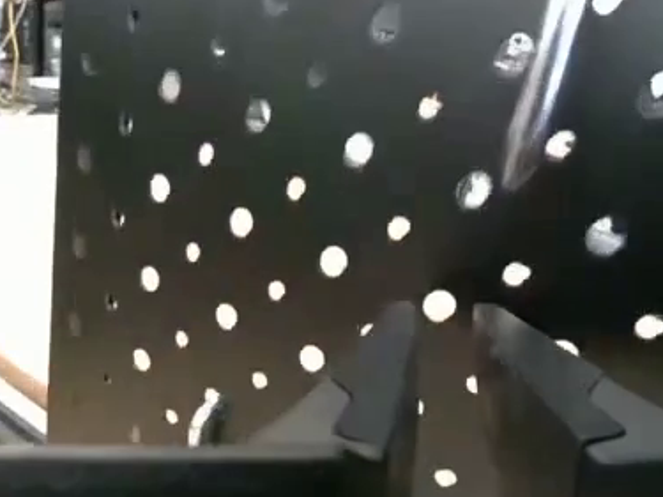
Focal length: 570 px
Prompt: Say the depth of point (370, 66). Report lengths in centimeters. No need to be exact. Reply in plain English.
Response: The depth of point (370, 66) is 11 centimeters.

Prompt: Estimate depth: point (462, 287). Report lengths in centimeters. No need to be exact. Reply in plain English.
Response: Measured from the camera, point (462, 287) is 11 centimeters away.

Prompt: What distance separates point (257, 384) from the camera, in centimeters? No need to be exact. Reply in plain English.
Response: Measured from the camera, point (257, 384) is 14 centimeters away.

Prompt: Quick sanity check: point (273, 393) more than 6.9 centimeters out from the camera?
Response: Yes

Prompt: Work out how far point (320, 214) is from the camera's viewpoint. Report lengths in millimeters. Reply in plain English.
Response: Point (320, 214) is at a depth of 120 millimeters.

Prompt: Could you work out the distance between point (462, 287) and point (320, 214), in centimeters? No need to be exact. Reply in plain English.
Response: A string stretched from point (462, 287) to point (320, 214) would measure 3 centimeters.

